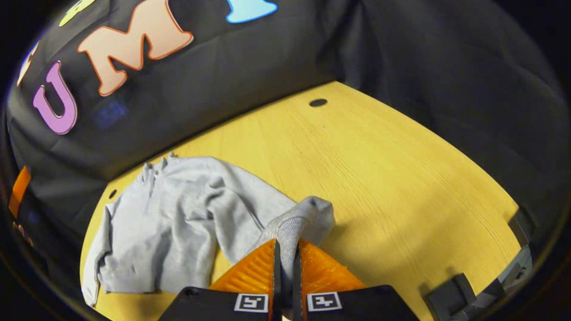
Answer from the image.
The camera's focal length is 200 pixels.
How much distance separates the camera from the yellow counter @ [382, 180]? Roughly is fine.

27 cm

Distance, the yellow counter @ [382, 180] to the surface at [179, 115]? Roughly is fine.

63 cm

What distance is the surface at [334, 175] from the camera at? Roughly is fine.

31 cm

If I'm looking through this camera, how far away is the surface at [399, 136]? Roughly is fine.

34 cm

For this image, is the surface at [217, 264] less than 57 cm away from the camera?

yes

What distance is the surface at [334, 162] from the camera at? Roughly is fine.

34 cm

